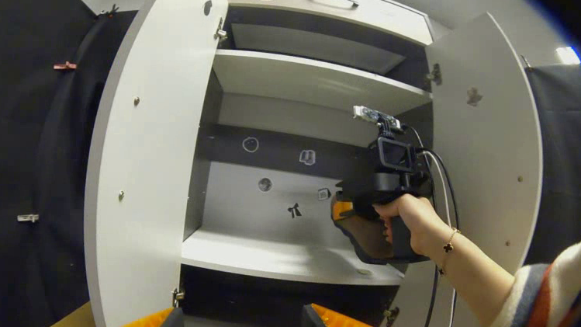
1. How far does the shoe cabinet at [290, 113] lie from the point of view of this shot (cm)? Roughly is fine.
Roughly 72 cm.
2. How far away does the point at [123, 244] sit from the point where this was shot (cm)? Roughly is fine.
Roughly 20 cm.
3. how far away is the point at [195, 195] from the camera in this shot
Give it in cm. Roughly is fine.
Roughly 55 cm.
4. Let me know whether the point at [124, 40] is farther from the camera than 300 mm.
No.
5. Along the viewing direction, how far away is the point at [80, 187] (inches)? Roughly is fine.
Roughly 28 in.
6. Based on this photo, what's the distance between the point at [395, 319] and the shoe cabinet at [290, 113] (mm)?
Roughly 664 mm.
